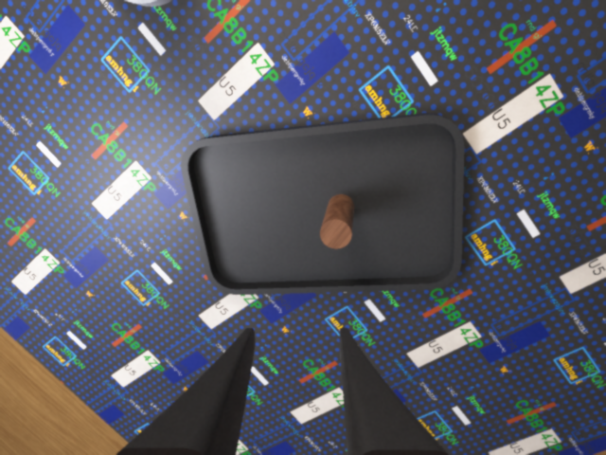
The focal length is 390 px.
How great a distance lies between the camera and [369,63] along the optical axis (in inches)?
13.38

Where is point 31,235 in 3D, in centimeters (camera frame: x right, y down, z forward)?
(-32.0, 0.9, 46.4)

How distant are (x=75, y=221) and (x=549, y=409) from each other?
1.890 ft

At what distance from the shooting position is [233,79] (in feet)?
1.19

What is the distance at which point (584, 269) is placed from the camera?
1.239 feet

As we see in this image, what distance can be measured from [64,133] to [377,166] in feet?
1.06

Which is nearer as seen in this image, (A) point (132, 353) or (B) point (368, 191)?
(B) point (368, 191)

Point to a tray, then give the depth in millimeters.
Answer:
(293, 187), 389 millimeters

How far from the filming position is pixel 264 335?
18.31 inches

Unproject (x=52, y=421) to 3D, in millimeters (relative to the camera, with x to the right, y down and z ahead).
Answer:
(-992, 767, 1557)

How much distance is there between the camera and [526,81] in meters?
0.33

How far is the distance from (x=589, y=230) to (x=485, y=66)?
0.18 metres

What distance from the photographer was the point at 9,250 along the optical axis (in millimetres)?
477

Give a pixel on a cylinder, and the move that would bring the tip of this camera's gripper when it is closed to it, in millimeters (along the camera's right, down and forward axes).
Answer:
(338, 222), offset (32, -51, 149)

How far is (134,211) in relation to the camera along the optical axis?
430mm

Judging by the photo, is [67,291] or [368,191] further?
[67,291]

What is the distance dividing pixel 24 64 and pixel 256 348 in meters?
0.39

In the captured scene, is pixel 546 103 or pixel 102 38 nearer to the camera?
pixel 546 103

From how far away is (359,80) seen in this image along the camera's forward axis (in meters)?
0.35
